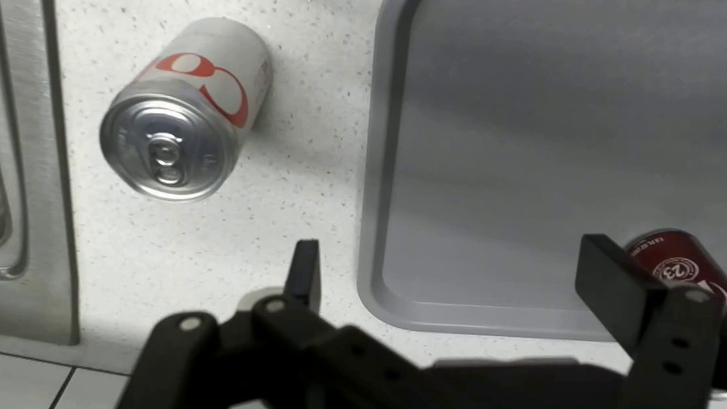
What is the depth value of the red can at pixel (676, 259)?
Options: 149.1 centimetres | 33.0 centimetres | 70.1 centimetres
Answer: 33.0 centimetres
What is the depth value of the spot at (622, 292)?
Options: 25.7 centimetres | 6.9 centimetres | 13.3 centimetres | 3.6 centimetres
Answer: 13.3 centimetres
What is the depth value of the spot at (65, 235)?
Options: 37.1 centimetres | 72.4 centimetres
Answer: 37.1 centimetres
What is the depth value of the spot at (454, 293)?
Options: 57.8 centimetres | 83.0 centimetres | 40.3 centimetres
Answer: 40.3 centimetres
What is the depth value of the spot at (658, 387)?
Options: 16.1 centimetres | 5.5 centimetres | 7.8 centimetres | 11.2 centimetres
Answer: 7.8 centimetres
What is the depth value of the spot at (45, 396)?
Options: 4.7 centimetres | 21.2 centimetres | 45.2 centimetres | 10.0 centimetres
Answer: 45.2 centimetres
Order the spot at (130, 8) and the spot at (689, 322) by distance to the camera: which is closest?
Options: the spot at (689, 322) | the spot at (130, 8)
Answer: the spot at (689, 322)
